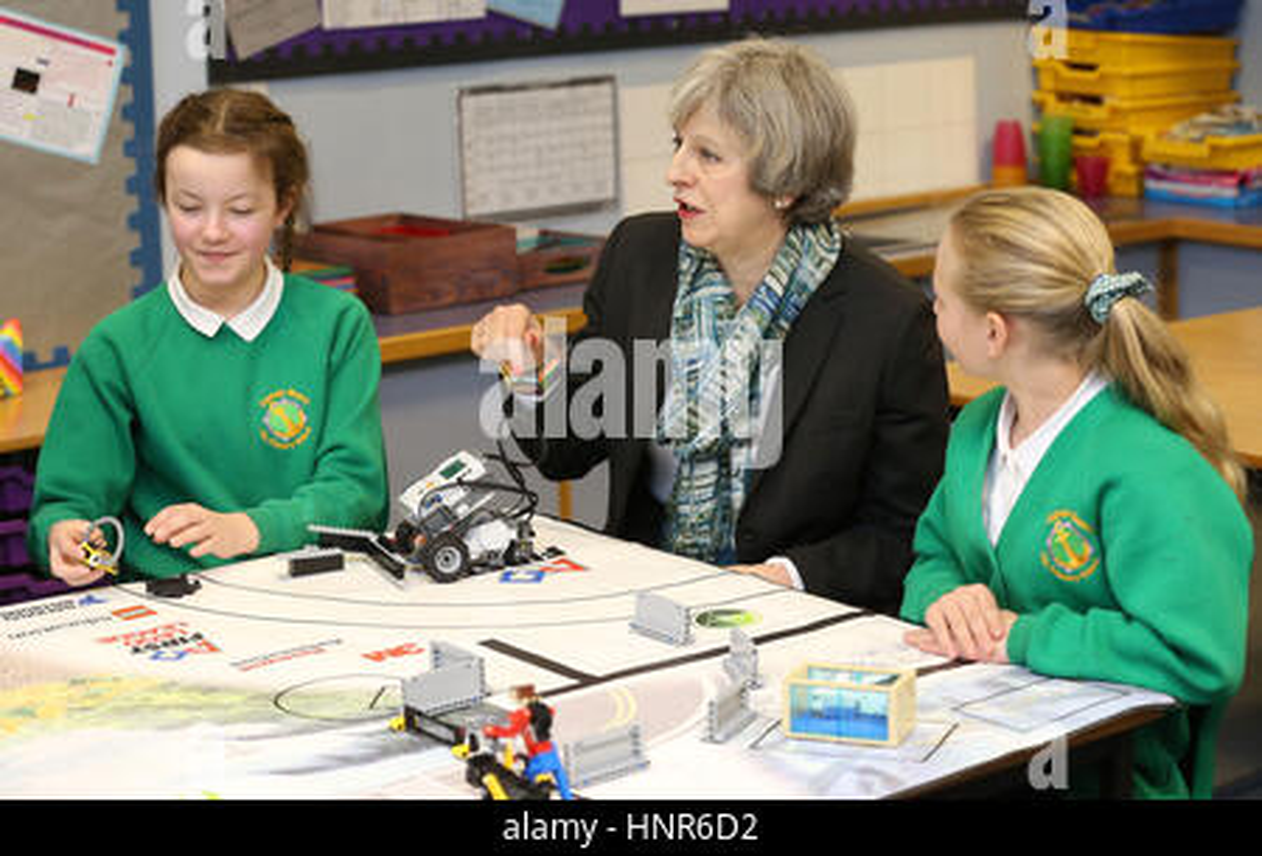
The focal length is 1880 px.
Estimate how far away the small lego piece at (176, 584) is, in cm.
193.5
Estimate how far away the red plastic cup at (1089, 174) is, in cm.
454.3
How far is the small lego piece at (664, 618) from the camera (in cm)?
175.1
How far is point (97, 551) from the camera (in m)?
2.06
